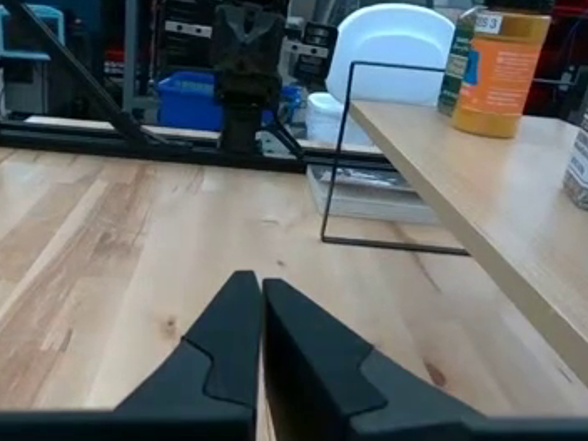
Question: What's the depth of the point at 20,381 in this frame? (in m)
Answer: 0.315 meters.

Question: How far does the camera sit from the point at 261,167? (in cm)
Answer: 76.0 centimeters.

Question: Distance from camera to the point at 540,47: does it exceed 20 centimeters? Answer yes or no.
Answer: Yes.

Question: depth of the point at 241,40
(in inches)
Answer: 20.6 inches.

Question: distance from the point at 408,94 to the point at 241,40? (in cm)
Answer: 16.7 centimeters.

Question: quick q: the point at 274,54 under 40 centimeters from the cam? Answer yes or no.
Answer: No.

